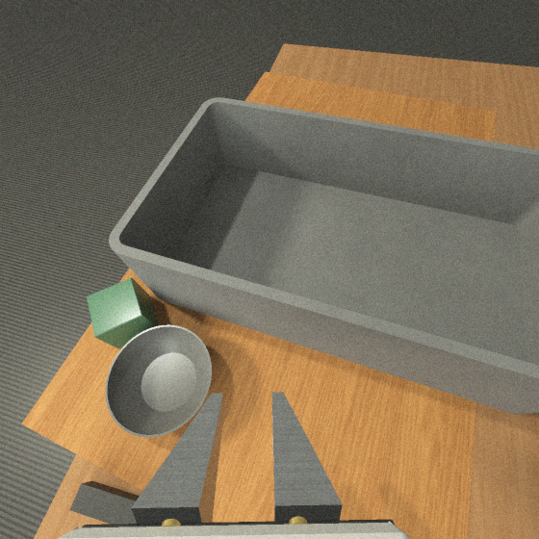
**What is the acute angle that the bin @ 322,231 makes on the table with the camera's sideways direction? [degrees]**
roughly 19 degrees

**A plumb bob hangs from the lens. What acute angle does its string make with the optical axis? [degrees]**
roughly 29 degrees

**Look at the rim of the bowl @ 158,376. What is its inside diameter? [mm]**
roughly 81 mm

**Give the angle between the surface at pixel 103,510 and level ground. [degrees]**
roughly 0 degrees

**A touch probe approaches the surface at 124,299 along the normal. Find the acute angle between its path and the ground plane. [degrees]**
roughly 90 degrees

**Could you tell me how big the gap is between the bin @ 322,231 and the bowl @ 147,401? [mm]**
roughly 24 mm

